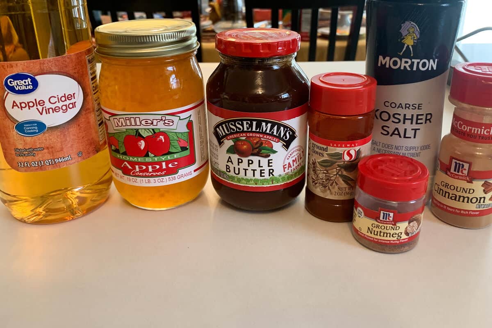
The real-world distance between the gold metal lid @ <145, 37> and point <365, 193> is approximately 190 mm.
The camera is separated from the glass jar with gold lid @ <153, 110> by 509 mm.
The red jar lid @ <258, 42> has a depth from the camera of 487 mm.
Along the camera's viewing axis, point <185, 66> is 522 mm out.
The gold metal lid @ <145, 37> sits 488 mm from the camera.
